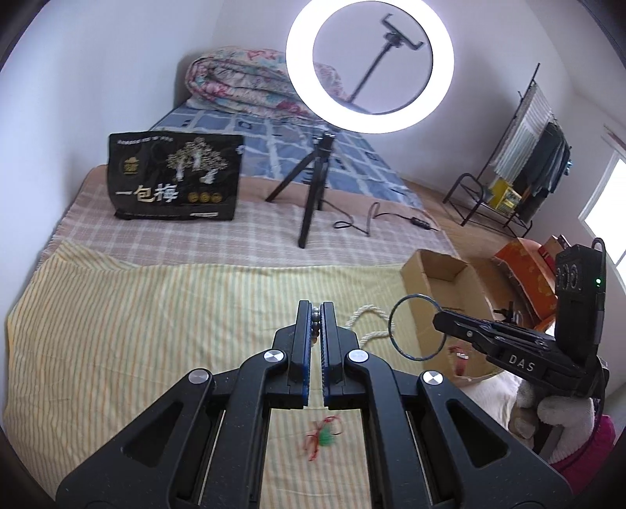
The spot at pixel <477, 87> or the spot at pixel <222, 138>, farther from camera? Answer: spot at pixel <477, 87>
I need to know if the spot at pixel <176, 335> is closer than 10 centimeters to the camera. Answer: nope
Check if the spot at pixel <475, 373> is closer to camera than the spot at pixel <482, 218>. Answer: yep
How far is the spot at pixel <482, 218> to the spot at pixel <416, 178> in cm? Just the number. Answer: 92.4
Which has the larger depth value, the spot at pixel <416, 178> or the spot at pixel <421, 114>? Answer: spot at pixel <416, 178>
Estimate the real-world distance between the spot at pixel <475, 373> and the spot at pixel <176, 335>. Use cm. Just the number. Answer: 48.7
